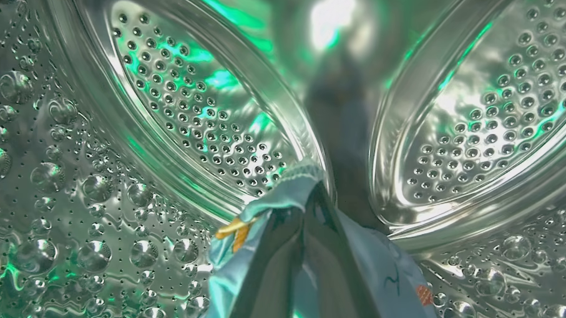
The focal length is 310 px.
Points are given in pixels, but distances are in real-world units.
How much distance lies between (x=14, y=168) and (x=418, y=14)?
0.341 m

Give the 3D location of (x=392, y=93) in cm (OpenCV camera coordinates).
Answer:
(9.6, -5.7, 26.3)

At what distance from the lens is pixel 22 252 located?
0.247 m

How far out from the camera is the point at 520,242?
28.4cm

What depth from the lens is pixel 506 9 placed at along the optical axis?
0.700 ft

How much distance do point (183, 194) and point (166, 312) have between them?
124mm

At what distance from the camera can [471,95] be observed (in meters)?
0.262

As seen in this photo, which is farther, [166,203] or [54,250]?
[166,203]

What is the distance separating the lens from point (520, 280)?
0.872ft

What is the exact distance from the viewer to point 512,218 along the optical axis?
30.3 cm

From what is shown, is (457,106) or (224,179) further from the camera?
(224,179)

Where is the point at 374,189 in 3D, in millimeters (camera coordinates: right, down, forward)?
(98, 32, 333)

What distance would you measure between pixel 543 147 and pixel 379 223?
0.177 meters

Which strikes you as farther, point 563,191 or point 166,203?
point 166,203

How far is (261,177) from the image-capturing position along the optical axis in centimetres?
37.1

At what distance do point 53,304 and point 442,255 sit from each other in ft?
1.178

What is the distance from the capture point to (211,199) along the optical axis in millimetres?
390

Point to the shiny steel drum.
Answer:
[522,64]
